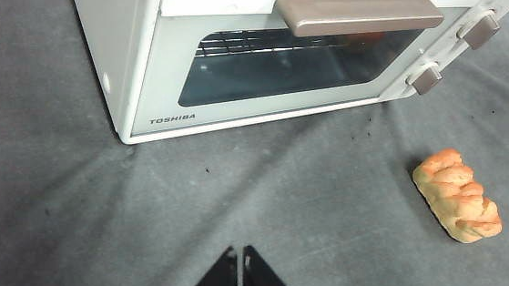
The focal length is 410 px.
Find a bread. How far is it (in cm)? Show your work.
Pixel: (465, 213)
Edge pixels: (430, 157), (484, 237)
Apparent size = √((484 − 430)² + (237 − 157)²) = 97 px
Actual size ≈ 10.2 cm
Depth = focal length × actual size / apparent size = 410 × 10.2 / 97 = 43.1 cm
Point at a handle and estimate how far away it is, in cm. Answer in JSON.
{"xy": [310, 15], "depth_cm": 25.4}
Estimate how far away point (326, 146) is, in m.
0.474
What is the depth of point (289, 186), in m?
0.429
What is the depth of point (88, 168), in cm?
36.6
